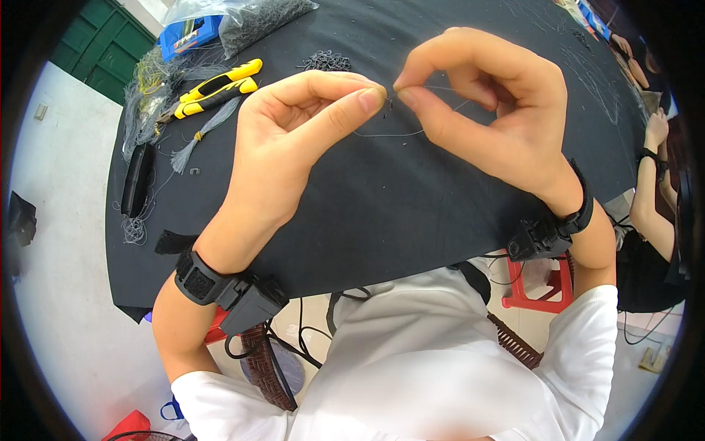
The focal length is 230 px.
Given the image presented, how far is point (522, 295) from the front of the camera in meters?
0.692

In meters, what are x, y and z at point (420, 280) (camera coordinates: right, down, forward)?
(0.100, 0.086, 0.311)

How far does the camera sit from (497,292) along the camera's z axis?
86.0 cm

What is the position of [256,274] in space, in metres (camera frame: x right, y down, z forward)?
(-0.086, 0.047, 0.185)

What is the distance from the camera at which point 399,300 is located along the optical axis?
0.295 meters

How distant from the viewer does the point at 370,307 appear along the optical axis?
1.014 feet

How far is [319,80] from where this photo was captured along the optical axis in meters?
0.103

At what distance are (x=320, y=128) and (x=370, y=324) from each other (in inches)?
10.48

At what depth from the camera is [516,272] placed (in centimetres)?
73.7

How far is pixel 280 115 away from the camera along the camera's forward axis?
0.117 m

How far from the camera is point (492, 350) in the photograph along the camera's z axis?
0.176 m

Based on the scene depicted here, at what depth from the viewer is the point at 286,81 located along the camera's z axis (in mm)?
105

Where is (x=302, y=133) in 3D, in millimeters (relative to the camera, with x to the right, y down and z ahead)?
(-23, -41, 97)
